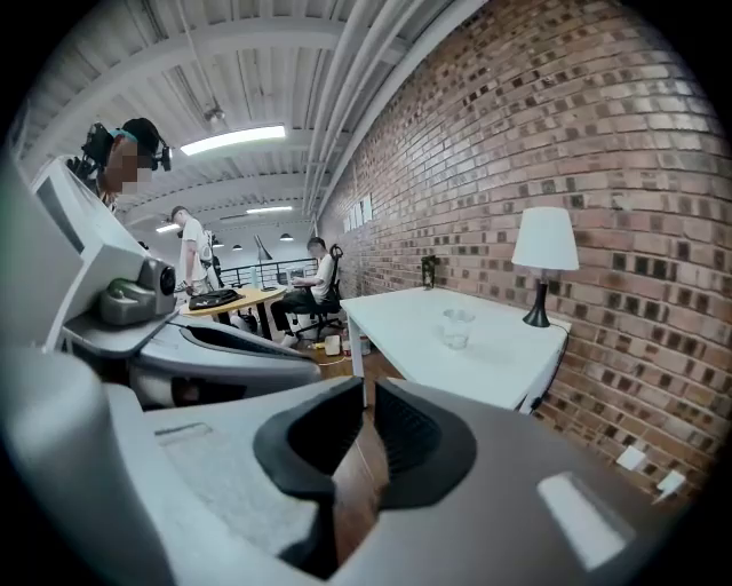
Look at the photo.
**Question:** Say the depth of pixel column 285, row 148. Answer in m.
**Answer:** Close to 1.995 m.

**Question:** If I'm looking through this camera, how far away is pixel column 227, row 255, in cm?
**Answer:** About 401.2 cm from the camera.

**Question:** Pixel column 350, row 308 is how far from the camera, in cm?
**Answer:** It's about 77.4 cm away.

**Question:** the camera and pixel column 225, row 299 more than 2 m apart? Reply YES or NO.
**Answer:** NO

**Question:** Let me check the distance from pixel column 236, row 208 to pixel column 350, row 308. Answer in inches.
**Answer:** Around 206.9 in, point to point.

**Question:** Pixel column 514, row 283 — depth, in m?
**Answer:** Looks like 0.605 m.

